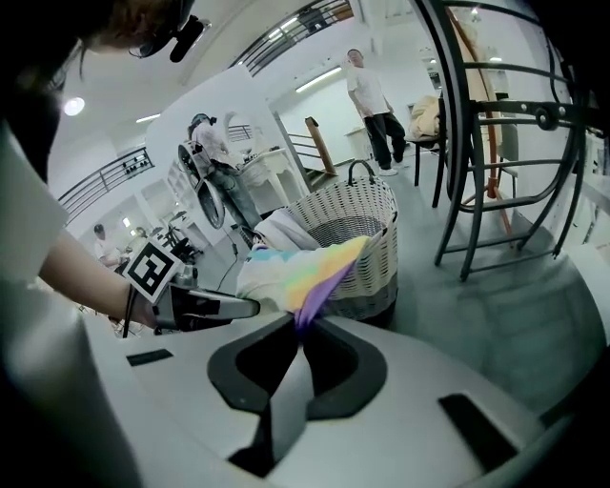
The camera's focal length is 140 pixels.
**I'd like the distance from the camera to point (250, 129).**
about 137.4cm

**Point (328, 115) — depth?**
about 289.7cm

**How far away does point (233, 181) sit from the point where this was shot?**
about 113.7cm

